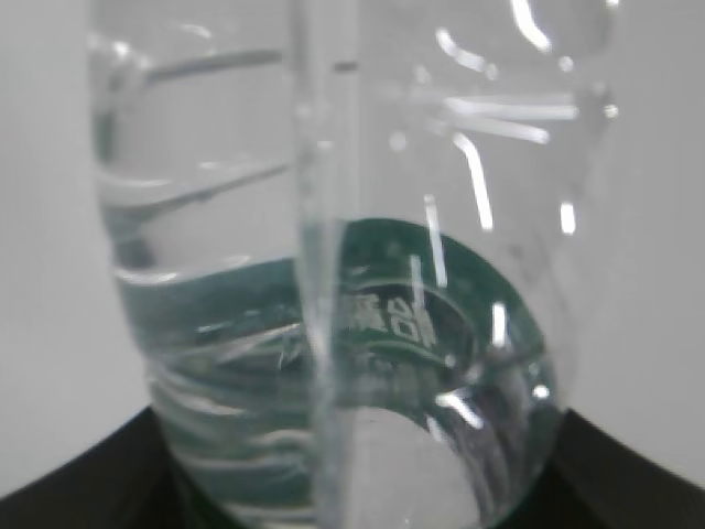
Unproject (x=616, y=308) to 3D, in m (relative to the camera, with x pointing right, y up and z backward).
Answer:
(0.124, -0.030, -0.259)

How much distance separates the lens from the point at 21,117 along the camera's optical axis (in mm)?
270

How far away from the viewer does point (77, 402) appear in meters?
0.268

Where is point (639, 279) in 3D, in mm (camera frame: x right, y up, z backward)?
(134, -16, -257)

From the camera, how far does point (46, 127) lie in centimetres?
27.0

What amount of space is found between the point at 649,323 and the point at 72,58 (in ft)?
1.014

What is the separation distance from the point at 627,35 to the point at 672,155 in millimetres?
62

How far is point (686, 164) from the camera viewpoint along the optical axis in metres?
0.252

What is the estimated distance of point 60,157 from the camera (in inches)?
10.64

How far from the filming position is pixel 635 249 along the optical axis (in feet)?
0.844

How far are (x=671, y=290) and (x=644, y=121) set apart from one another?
0.080 metres

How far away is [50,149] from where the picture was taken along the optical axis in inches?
10.63

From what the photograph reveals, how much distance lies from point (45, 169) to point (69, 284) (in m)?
0.059

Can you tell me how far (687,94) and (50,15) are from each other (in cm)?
31.2

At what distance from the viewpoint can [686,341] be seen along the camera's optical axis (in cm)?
25.3

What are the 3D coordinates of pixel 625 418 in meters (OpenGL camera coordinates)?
(0.126, -0.081, -0.254)

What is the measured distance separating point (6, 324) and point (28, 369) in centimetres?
2.6

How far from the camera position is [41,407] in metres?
0.268
